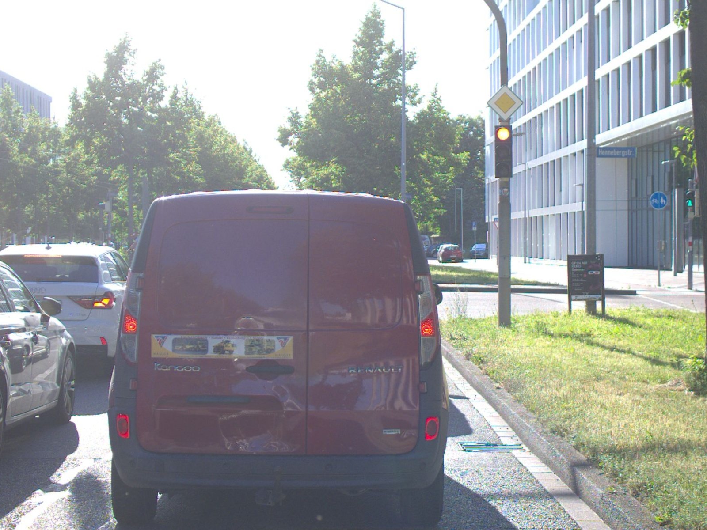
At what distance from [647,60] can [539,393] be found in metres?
58.9

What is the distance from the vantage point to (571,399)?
13.1 metres

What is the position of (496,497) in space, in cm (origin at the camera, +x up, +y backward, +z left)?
(-141, -925, -87)

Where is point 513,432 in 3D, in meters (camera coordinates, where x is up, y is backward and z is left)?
(-1.36, -12.41, -1.31)

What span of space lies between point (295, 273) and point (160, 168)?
6431 cm

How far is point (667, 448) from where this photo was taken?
33.3 feet

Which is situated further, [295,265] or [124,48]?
[124,48]

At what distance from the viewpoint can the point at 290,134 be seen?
6995 cm

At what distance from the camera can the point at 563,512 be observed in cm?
881

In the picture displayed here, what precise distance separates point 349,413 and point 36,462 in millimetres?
3600

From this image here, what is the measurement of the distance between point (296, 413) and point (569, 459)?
10.6 ft

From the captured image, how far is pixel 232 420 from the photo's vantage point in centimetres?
756

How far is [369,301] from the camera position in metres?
7.51

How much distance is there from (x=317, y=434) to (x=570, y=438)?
13.0 ft

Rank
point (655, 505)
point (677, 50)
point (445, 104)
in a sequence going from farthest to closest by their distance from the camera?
point (445, 104)
point (677, 50)
point (655, 505)

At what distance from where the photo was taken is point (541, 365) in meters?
16.7

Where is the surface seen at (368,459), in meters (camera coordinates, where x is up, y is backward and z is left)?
(-0.96, -7.54, -0.07)

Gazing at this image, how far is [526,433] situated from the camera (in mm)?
12244

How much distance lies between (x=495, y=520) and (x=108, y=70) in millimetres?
62880

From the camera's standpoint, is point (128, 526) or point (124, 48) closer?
point (128, 526)

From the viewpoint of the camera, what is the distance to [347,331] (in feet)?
24.5

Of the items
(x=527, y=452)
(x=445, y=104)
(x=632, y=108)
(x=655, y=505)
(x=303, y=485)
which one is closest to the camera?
(x=303, y=485)

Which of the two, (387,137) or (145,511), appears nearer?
(145,511)
